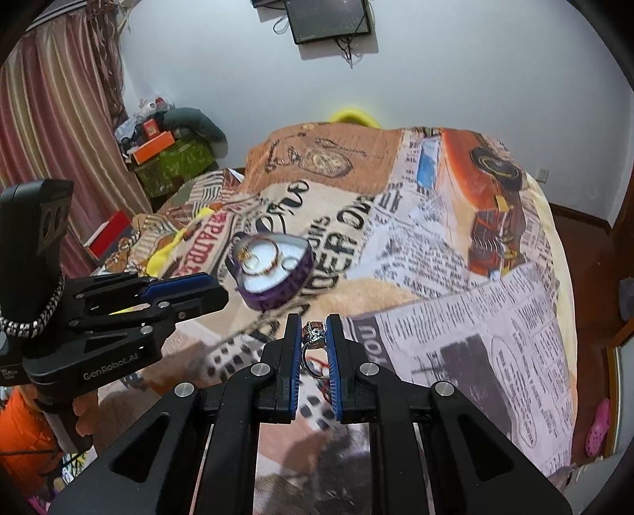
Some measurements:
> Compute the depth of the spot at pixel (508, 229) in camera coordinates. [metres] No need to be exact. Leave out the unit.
0.35
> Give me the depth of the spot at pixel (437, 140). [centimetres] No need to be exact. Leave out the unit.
54
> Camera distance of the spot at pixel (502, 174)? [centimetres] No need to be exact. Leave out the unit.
41
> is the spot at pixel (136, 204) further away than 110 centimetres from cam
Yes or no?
Yes
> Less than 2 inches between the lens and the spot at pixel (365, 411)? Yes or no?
No
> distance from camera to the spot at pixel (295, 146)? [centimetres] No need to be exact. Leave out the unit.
58
